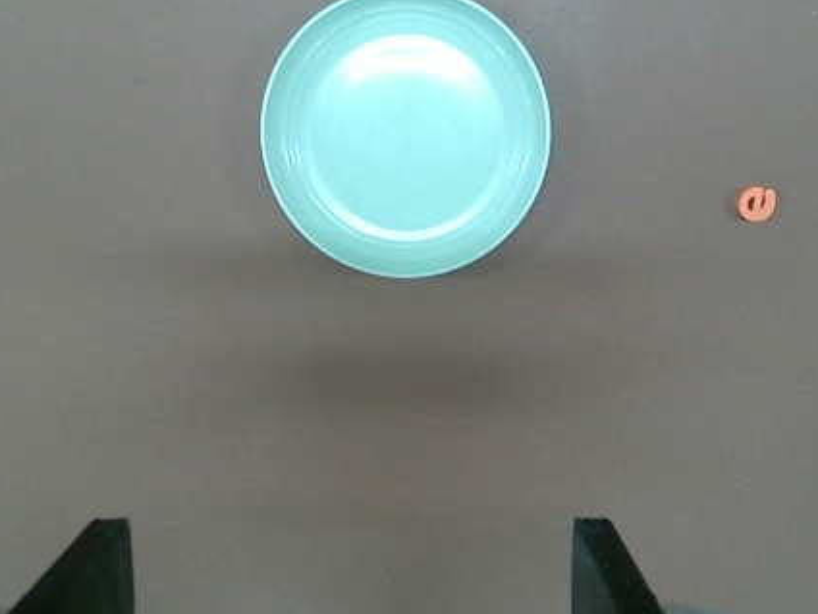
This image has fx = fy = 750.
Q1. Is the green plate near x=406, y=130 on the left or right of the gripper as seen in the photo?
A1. right

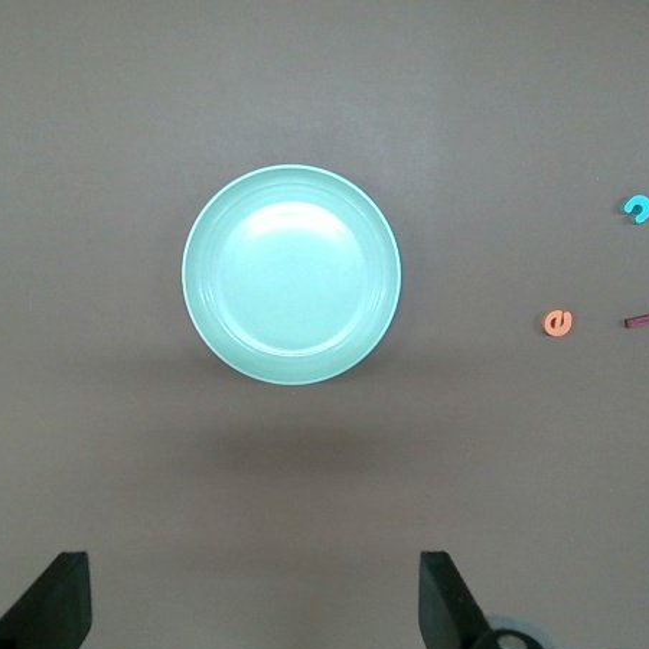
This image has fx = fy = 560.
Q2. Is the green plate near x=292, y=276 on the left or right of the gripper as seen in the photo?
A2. right

